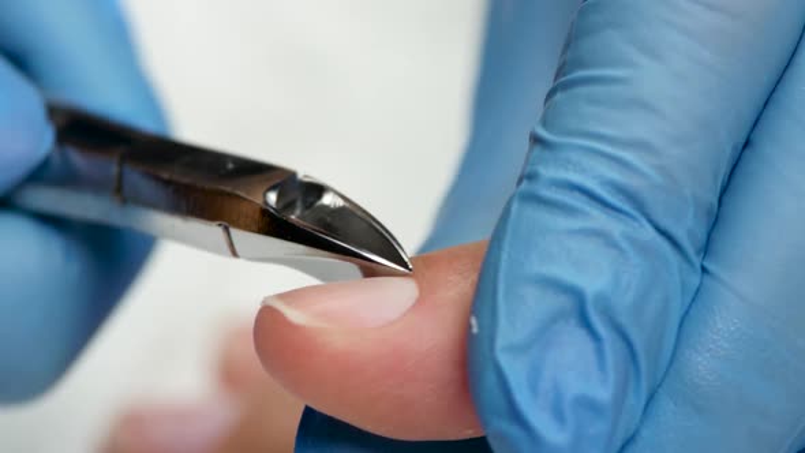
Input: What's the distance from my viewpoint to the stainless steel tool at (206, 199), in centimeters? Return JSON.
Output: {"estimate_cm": 9.5}
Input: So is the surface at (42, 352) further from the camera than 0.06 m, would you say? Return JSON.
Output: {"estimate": true}
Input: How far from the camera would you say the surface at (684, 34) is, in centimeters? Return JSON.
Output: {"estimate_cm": 9.4}
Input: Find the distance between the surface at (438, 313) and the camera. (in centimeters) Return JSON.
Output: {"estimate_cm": 9.0}
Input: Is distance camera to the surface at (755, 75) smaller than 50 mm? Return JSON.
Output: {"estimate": false}
